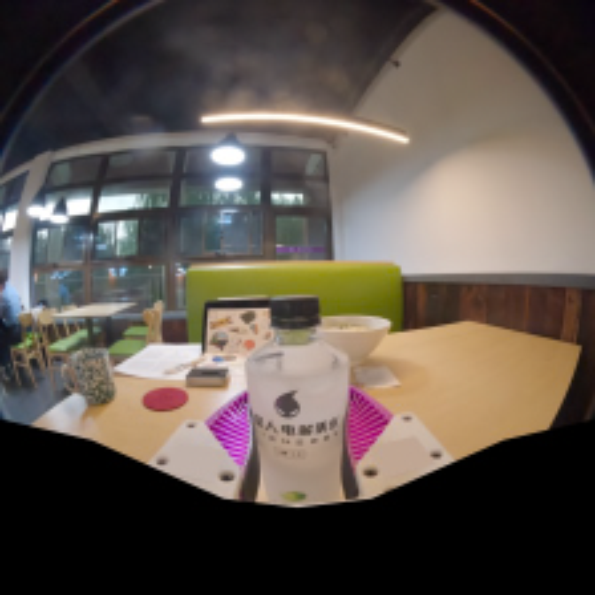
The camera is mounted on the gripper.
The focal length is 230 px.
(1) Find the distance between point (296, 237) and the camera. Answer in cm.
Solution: I'd estimate 291.4 centimetres.
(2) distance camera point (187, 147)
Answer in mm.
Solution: The depth is 2304 millimetres.
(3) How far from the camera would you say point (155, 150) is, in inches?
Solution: The depth is 85.2 inches.
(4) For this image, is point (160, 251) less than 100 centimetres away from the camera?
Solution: No
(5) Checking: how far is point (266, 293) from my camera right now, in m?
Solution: Depth: 1.129 metres.
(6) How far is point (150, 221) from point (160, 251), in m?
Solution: ~0.422 metres
